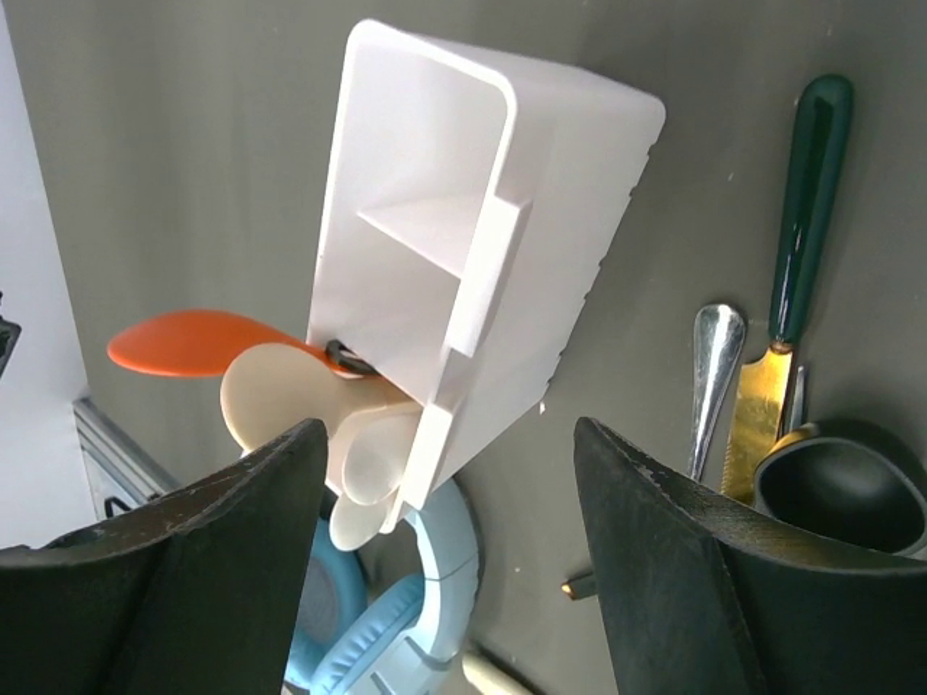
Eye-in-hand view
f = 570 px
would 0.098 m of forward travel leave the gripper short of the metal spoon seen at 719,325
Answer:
no
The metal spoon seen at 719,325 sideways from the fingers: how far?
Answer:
I'd say 9.7 cm to the right.
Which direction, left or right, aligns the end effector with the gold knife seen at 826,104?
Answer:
Right, no doubt.
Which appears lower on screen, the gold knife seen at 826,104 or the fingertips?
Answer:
The fingertips are lower in the shot.
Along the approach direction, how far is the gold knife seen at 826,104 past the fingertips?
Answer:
7.9 cm forward.
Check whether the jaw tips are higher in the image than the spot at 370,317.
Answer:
No.
